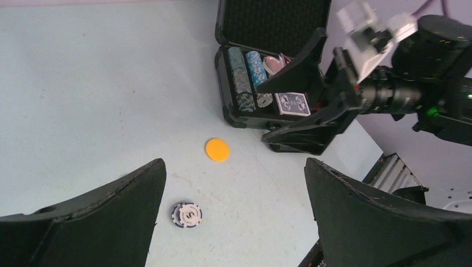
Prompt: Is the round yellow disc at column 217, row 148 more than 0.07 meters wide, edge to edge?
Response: no

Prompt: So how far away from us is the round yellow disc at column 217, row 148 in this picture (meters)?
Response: 0.487

